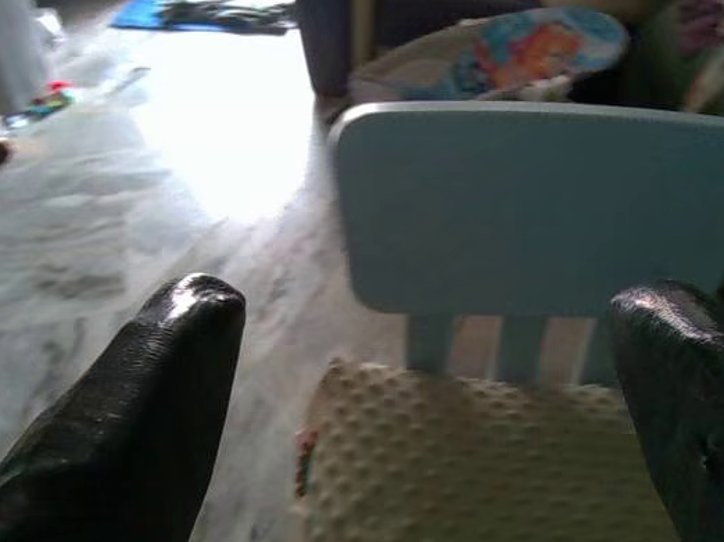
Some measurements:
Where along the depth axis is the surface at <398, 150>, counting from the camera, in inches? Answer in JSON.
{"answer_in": 17.3}

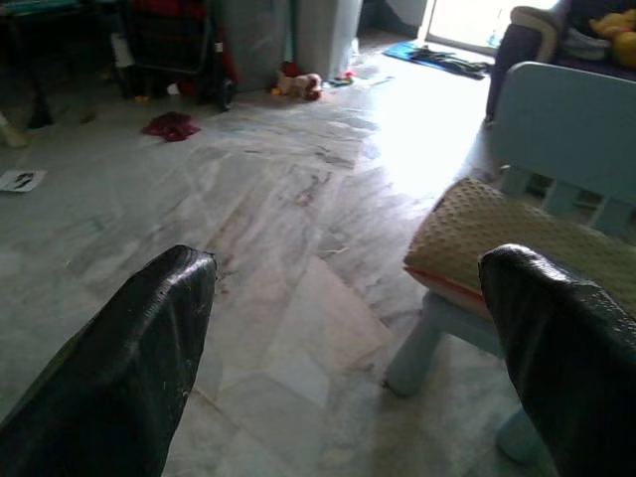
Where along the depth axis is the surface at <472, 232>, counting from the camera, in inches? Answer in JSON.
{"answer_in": 27.9}

